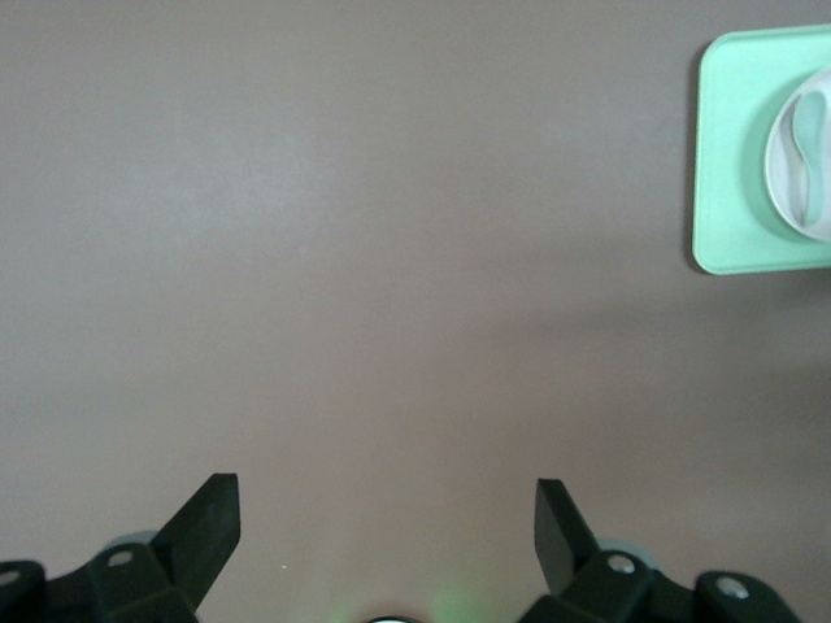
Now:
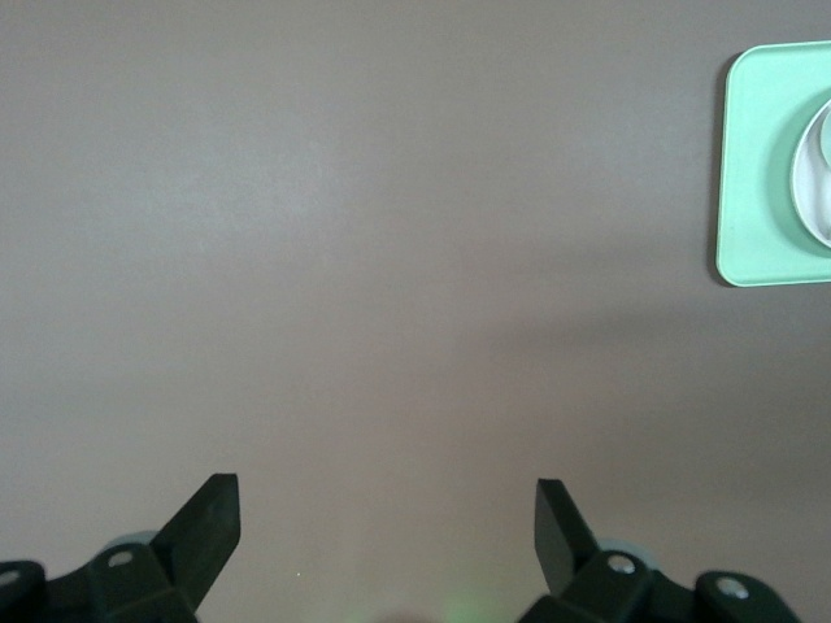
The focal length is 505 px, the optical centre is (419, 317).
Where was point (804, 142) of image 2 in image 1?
[776, 129]
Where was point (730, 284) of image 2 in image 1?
[707, 272]
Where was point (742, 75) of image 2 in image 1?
[714, 63]
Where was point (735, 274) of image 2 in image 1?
[712, 262]
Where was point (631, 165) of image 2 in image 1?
[607, 154]
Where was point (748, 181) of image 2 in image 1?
[723, 168]
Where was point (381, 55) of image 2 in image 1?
[354, 46]
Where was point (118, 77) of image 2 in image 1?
[90, 71]
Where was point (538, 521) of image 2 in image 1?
on the gripper
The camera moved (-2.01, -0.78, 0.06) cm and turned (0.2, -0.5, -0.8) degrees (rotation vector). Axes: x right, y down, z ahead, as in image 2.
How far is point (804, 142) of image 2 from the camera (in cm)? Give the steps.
Same point in image 1: (776, 129)
Lens distortion: small
Corrected for the turn = (776, 129) rotated by (-0.2, 0.5, 0.8) degrees = (785, 135)
Parallax in x = 785 - 804 = -19 px
Pixels from centre = 785 - 419 = 366 px
Depth = (focal length * move right - pixels from centre * move ahead) / parallax = (505 * (-2.01) - 366 * 0.06) / (-19) = (-1015.05 - 21.96) / (-19) = -1037.01 / (-19) = 54.6 cm
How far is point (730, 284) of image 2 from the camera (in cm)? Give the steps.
Same point in image 1: (707, 272)
Lens distortion: small
Corrected for the turn = (707, 272) rotated by (-0.2, 0.5, 0.8) degrees = (713, 278)
Parallax in x = 713 - 730 = -17 px
Pixels from centre = 713 - 419 = 294 px
Depth = (focal length * move right - pixels from centre * move ahead) / parallax = (505 * (-2.01) - 294 * 0.06) / (-17) = (-1015.05 - 17.64) / (-17) = -1032.69 / (-17) = 60.7 cm
